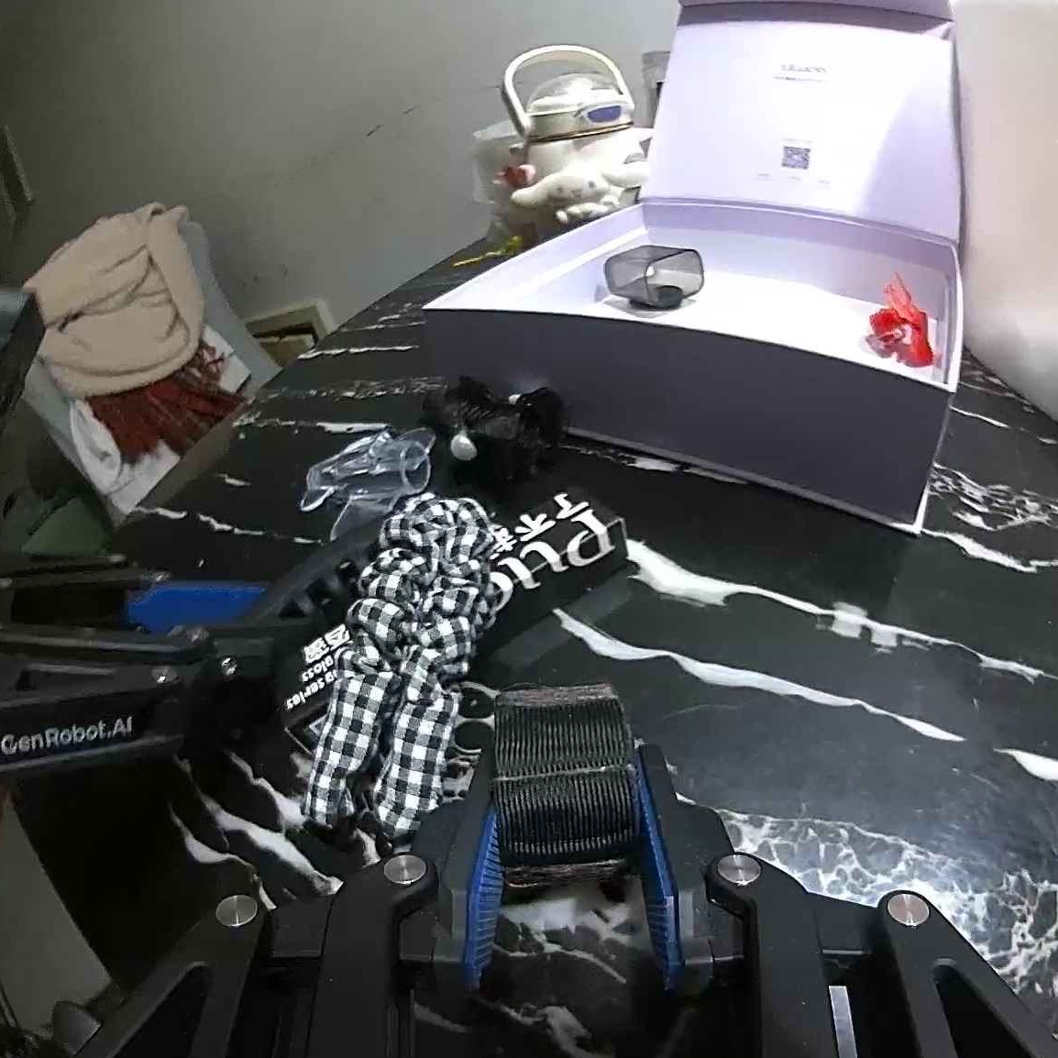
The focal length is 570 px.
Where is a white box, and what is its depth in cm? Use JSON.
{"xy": [803, 160], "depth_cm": 25.9}
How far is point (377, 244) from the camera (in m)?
0.71
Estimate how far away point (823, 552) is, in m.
0.17
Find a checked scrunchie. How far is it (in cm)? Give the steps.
Location: (426, 603)
Endpoints: (347, 646), (460, 680)
Size in the image = sqrt((460 - 347)^2 + (680 - 646)^2) = 118 px
True size: about 3.0 cm
Depth = focal length * true size / size in the image = 570 * 3.0 / 118 = 14.5 cm
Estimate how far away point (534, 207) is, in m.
0.33
